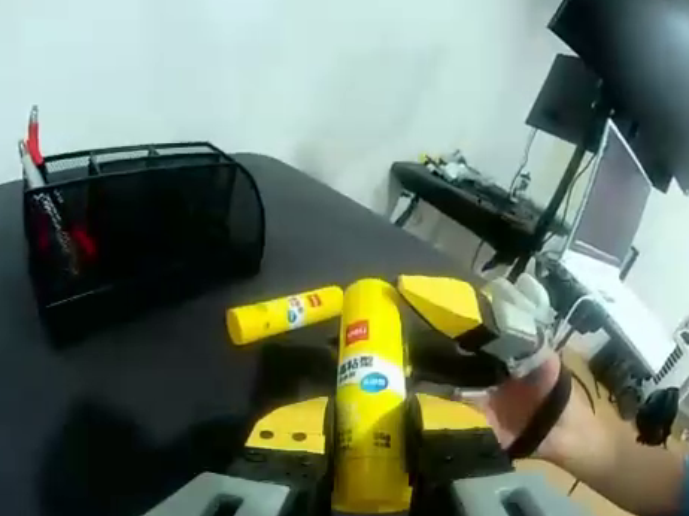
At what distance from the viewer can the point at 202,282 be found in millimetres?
284

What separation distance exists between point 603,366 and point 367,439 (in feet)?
8.768

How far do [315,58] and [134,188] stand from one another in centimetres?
63.5

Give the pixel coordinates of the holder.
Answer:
(148, 236)

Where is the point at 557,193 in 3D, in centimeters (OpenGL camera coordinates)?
(64.0, 19.7, -78.3)

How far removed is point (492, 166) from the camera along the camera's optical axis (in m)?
1.988

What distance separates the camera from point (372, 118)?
978mm

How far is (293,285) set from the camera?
33.2 cm

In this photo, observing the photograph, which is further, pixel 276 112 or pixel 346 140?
pixel 346 140

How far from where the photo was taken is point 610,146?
0.346 m

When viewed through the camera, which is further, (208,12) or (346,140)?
(346,140)

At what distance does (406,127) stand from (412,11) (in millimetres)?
469

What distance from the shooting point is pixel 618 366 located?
1592 millimetres

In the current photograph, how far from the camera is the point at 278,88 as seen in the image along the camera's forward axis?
26.02 inches

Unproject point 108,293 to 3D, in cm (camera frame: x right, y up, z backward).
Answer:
(-18.4, -2.7, -19.3)

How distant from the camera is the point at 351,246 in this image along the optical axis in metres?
0.453

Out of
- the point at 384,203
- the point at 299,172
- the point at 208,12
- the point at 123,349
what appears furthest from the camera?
the point at 384,203

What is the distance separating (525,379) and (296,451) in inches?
7.74
